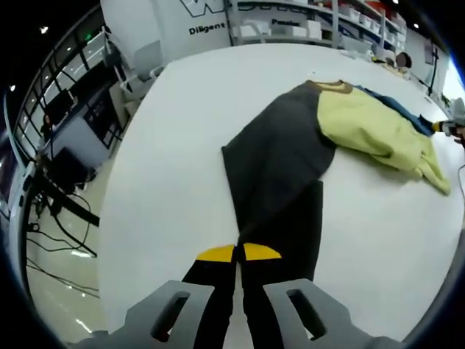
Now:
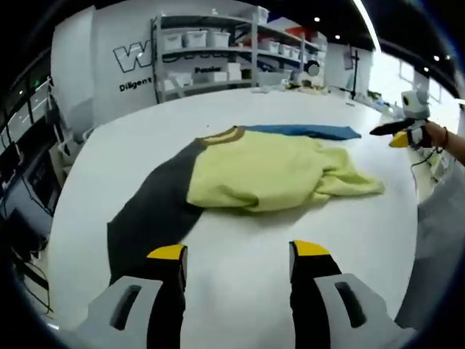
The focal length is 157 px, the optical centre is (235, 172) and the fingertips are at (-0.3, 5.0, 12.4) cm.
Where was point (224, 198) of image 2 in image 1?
[360, 141]
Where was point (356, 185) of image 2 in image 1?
[436, 177]
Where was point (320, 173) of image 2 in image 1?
[420, 152]
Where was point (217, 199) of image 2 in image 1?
[353, 140]
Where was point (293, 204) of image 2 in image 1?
[408, 168]
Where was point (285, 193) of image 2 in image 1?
[406, 155]
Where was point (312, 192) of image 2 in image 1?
[416, 165]
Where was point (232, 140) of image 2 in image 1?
[343, 93]
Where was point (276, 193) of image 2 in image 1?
[402, 153]
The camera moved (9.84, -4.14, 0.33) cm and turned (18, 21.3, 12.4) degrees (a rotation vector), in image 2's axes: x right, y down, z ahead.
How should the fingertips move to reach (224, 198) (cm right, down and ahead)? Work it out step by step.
Same point in image 1: (360, 141)
Lens distortion: too large to triangulate
Depth by eye ≈ 18.9 cm
Right of the camera = (x − centre x) × depth ÷ focal length = (224 − 235) × 18.9 ÷ 157 = -1.3 cm
Down from the camera = (y − centre y) × depth ÷ focal length = (198 − 172) × 18.9 ÷ 157 = 3.1 cm
From the fingertips = (right, down, depth) − fingertips = (-1.3, 3.1, 18.9) − (-0.3, 5.0, 12.4) = (-1.0, -1.9, 6.5) cm
Between the fingers? no
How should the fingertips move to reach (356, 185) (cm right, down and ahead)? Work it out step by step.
Same point in image 1: (436, 177)
Lens distortion: too large to triangulate
Depth by eye ≈ 21.9 cm
Right of the camera ≈ 21.8 cm
Down from the camera ≈ 2.4 cm
From the fingertips = (right, down, depth) − fingertips = (21.8, 2.4, 21.9) − (-0.3, 5.0, 12.4) = (22.1, -2.6, 9.5) cm
Between the fingers? no
